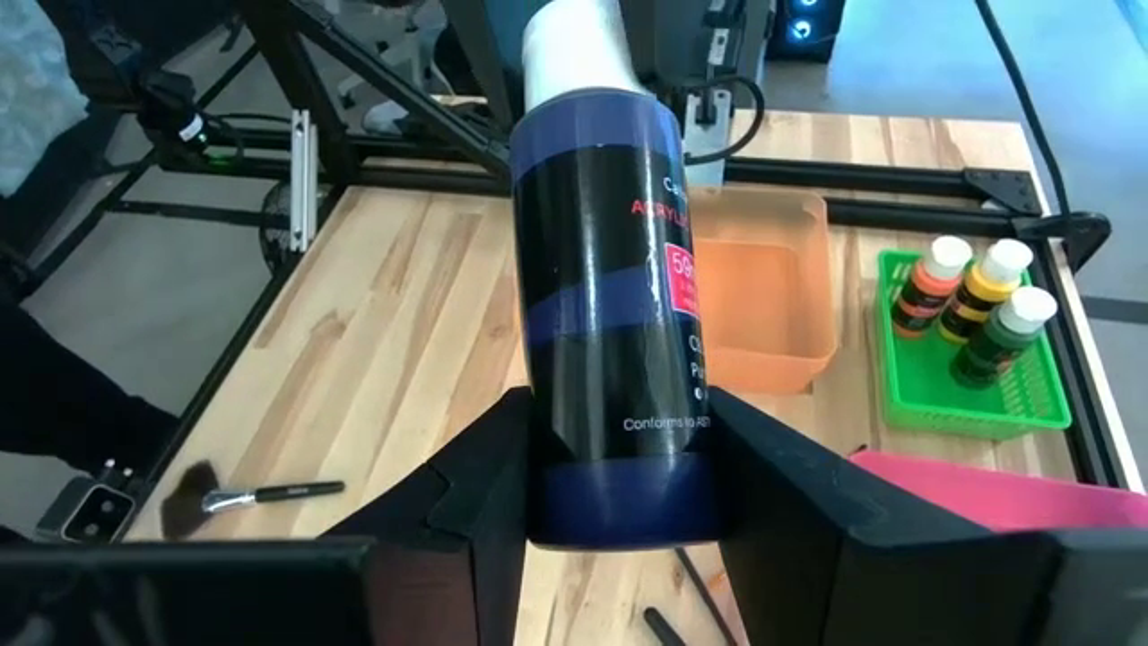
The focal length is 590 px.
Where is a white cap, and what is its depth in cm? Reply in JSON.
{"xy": [1030, 305], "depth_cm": 40.3}
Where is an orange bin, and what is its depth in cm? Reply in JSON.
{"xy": [759, 225], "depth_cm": 57.9}
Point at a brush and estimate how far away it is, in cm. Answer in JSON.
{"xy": [198, 501], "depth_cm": 48.2}
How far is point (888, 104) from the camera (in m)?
2.019
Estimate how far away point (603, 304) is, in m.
0.093
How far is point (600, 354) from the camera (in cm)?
9.2
